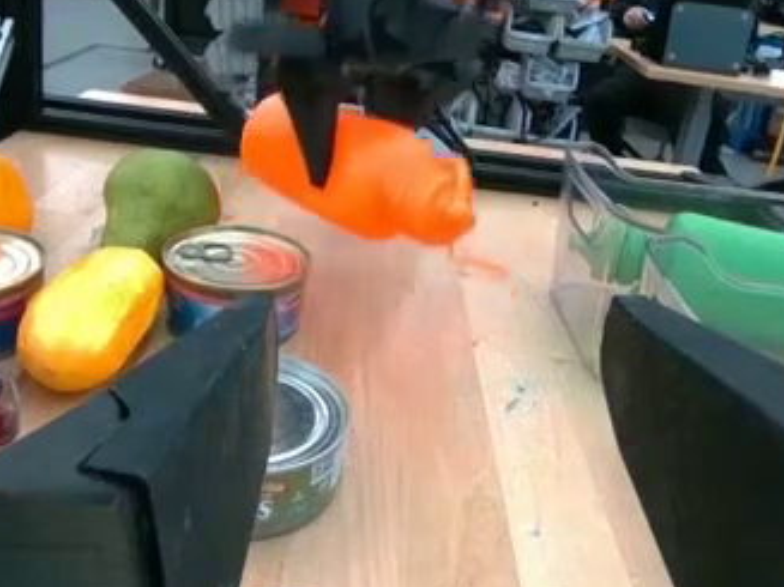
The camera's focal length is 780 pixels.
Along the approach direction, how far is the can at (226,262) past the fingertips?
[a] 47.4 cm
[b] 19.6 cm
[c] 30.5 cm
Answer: [c]
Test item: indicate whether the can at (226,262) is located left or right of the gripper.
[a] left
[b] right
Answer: [a]
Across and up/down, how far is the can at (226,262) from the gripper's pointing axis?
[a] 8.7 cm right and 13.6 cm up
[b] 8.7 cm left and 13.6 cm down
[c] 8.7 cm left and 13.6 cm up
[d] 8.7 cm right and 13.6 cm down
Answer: [b]
